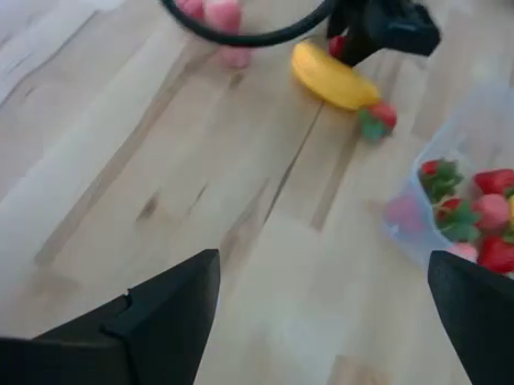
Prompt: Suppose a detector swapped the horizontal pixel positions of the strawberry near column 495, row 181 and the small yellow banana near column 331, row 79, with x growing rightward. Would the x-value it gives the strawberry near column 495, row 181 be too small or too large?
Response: Too small.

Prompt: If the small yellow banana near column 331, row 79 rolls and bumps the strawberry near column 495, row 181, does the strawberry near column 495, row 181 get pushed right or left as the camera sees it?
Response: Right.

